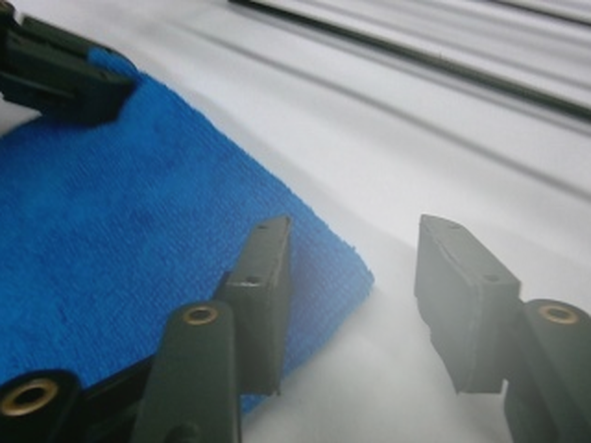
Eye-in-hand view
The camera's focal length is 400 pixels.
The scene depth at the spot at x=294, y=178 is 14.0 cm.
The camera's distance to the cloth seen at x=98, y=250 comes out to 12.6 cm.
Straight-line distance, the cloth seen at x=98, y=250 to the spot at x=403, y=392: 9.7 cm.
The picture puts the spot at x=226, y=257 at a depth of 10.7 cm.
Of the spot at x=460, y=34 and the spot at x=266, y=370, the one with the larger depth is the spot at x=460, y=34.
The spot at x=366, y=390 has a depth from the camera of 10.4 cm.
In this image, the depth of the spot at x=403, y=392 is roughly 10.1 cm.
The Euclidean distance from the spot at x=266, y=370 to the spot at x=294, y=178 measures 8.0 cm.
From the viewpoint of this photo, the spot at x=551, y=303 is 6.6 cm away.
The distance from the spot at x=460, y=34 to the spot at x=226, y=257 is 12.4 cm.
